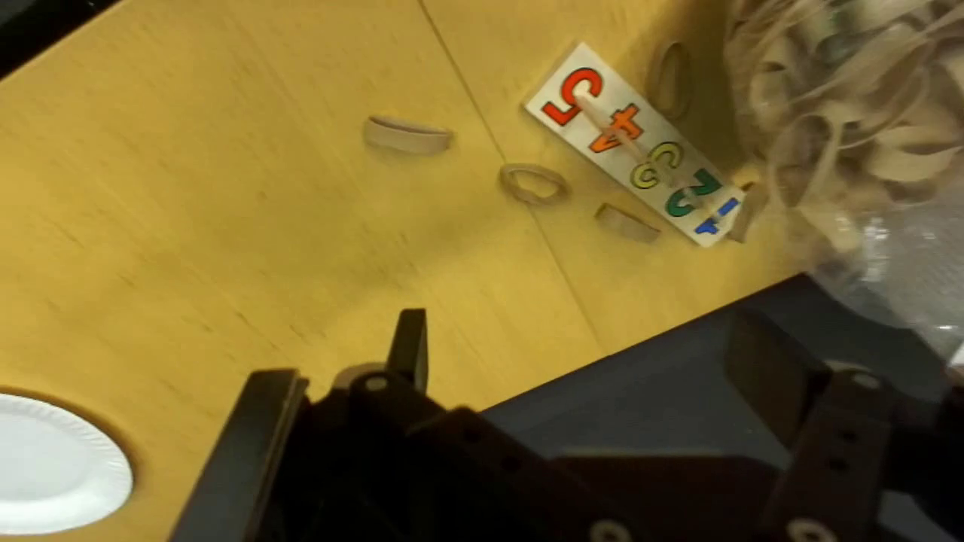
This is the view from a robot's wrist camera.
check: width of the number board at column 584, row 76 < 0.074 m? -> Yes.
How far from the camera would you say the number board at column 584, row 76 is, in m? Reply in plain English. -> The number board at column 584, row 76 lies at roughly 0.358 m from the camera.
